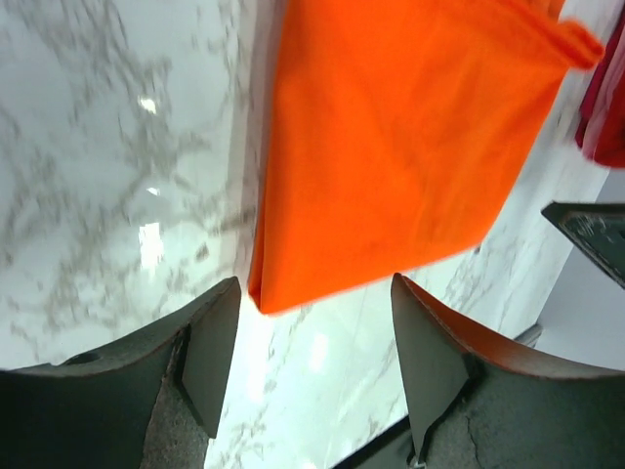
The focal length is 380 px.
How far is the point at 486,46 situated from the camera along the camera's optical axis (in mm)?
222

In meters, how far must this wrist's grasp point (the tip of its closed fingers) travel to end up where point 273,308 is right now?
0.06

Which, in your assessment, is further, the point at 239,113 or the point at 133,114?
the point at 239,113

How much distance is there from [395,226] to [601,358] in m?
0.69

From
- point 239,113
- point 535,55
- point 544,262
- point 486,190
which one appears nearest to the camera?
point 239,113

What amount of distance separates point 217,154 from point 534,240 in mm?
462

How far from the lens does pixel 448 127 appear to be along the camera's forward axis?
23.3 cm

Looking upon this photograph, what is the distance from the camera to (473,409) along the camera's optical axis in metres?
0.07

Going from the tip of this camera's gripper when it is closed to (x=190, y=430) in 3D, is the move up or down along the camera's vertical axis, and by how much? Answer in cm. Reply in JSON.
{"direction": "down", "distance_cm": 2.8}

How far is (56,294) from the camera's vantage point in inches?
5.84

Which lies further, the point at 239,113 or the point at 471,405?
the point at 239,113

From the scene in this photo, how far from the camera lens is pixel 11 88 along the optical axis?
0.375 ft

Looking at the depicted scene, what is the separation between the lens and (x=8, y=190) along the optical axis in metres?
0.12

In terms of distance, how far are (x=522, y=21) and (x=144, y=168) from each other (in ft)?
0.74

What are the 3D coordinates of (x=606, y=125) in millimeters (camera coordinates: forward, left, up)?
(376, -287, 110)

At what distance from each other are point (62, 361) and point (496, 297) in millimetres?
476

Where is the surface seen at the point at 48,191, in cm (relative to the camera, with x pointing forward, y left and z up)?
(13.2, 9.4, 1.6)

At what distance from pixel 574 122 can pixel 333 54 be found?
0.37 metres

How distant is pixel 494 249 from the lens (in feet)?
1.36

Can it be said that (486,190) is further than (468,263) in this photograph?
No

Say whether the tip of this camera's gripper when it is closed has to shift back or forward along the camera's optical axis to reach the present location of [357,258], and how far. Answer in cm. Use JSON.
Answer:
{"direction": "forward", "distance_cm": 7.6}

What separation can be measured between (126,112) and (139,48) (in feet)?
0.07

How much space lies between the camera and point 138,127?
14.1cm

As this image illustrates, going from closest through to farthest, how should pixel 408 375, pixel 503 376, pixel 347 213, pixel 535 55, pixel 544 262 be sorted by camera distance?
pixel 503 376 < pixel 408 375 < pixel 347 213 < pixel 535 55 < pixel 544 262

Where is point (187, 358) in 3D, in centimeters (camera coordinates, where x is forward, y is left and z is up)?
(8.9, 3.0, -2.9)

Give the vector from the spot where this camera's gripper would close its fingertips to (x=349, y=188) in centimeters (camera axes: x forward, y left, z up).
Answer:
(4.8, -1.8, 4.3)

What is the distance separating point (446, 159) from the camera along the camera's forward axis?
245 mm
